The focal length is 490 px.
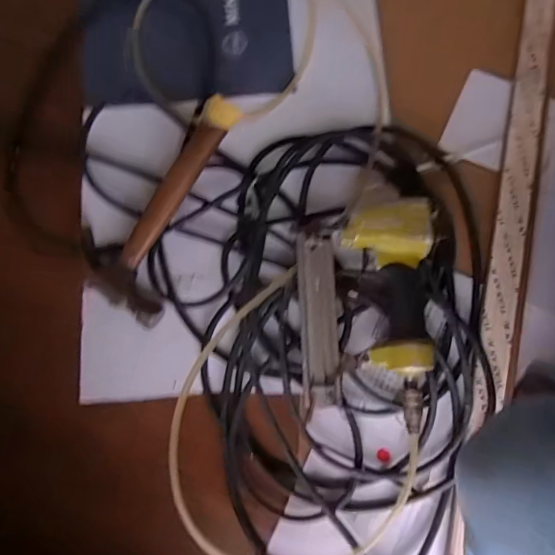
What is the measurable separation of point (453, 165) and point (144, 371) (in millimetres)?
491

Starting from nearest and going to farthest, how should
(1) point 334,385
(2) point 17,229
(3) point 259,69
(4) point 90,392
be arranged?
(1) point 334,385 < (4) point 90,392 < (2) point 17,229 < (3) point 259,69

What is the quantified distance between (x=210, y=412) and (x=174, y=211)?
0.853 feet

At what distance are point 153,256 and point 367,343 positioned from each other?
11.50 inches

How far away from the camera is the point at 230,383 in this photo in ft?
2.007

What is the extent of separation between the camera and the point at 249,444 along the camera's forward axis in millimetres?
593

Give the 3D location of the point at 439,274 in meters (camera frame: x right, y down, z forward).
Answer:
(0.207, -0.003, 0.621)

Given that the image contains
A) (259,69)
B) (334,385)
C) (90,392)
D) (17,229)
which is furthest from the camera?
(259,69)

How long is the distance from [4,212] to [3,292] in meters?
0.110

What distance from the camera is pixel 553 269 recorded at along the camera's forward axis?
62.8cm

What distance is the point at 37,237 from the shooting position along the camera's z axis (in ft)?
2.203

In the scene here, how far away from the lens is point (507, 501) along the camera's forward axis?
8.73 inches

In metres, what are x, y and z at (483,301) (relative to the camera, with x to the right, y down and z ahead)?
(0.258, 0.031, 0.609)

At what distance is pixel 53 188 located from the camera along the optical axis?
0.683 meters

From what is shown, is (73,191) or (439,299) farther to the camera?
(73,191)

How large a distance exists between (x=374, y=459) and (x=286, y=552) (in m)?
0.147

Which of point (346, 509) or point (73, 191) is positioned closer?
point (346, 509)

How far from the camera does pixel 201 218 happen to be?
630 millimetres

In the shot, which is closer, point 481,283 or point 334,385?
point 334,385

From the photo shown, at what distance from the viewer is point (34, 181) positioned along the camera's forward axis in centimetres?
68.3

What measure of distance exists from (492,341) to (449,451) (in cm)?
14.2

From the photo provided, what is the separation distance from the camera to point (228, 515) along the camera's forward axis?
58.9 cm

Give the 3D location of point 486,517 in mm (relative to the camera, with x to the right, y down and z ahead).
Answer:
(100, 115, 233)
